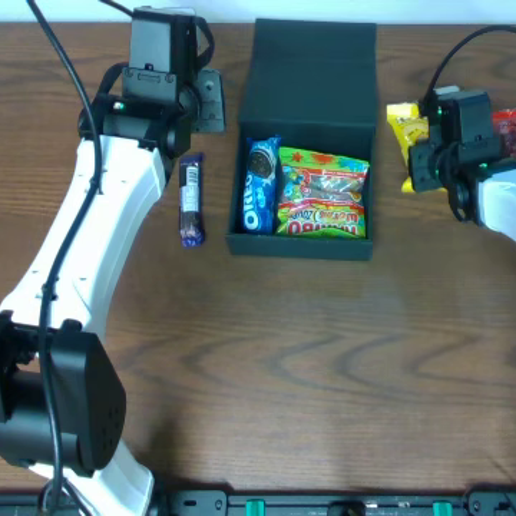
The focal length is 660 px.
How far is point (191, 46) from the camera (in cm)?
61.6
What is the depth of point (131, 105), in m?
0.562
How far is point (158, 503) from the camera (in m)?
0.698
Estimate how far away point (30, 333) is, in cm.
44.6
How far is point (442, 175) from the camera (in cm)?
83.3
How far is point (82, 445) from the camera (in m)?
0.459
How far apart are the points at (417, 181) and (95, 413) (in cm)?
55.7
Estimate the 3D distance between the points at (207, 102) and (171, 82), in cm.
13.3
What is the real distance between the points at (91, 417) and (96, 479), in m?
0.124
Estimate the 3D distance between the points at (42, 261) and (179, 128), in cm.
17.6
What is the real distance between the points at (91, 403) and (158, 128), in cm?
23.2
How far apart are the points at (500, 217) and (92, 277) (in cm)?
40.6
